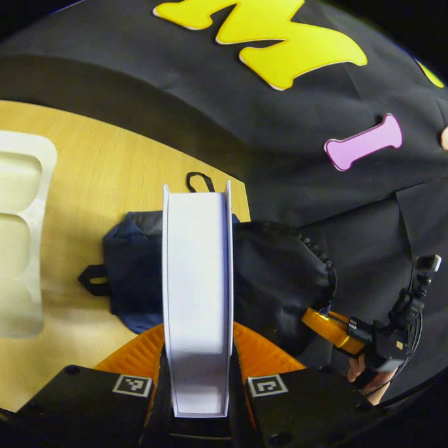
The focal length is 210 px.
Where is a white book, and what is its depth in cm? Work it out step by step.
Position in the image: (197, 266)
Endpoints: (163, 300), (232, 299)
Apparent size = sqrt((232 - 163)**2 + (300 - 299)**2) = 69 px
Physical size ~ 3.9 cm
Depth = focal length * physical size / apparent size = 210 * 3.9 / 69 = 11.9 cm
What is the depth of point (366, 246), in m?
0.652
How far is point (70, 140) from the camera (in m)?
0.323
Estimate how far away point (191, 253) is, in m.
0.115
